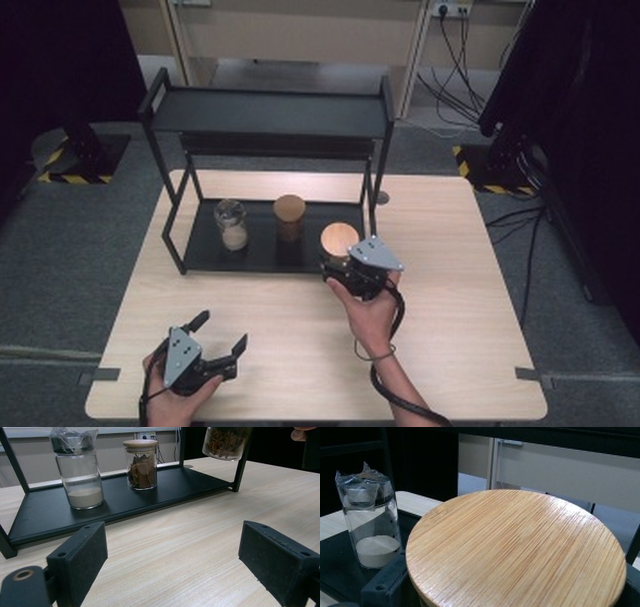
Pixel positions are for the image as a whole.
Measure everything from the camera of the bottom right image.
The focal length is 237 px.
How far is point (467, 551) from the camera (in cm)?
6.2
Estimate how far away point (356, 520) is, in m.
0.262
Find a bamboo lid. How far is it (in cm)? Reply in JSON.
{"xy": [515, 558], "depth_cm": 6.0}
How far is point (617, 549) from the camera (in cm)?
6.3
